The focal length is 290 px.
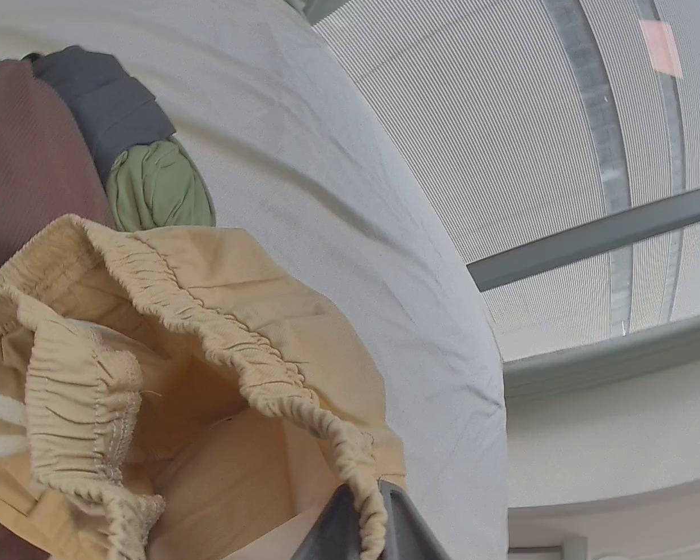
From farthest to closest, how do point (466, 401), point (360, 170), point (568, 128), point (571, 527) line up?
point (571, 527) → point (568, 128) → point (466, 401) → point (360, 170)

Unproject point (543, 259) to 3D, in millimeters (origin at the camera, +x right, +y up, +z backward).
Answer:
(899, 126, -1228)

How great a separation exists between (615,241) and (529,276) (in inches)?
17.31

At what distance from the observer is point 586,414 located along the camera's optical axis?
1457 mm

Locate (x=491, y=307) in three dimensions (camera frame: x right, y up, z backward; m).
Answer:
(0.767, -0.130, -1.495)

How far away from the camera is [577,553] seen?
1.10 metres

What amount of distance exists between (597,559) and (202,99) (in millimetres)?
3034

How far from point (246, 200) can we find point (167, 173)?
0.12 metres

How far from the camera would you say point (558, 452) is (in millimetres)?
1425

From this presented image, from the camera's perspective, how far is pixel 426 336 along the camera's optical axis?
0.64 m

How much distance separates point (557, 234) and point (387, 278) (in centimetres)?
116.1

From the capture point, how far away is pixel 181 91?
307 millimetres

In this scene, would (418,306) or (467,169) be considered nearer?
(418,306)

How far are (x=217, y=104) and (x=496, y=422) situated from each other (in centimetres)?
125.8

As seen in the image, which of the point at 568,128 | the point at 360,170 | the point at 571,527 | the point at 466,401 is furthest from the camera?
the point at 571,527

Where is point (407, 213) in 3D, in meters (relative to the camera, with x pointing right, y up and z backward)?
(0.161, 0.192, -0.828)

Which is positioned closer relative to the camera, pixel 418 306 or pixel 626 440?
pixel 418 306

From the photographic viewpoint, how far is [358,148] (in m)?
0.70

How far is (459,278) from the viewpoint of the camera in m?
1.11

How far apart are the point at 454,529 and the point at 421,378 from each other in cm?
35.1

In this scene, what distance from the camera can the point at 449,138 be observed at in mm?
1093

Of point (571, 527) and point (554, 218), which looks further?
point (571, 527)

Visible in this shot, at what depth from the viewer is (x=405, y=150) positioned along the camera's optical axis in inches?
45.67
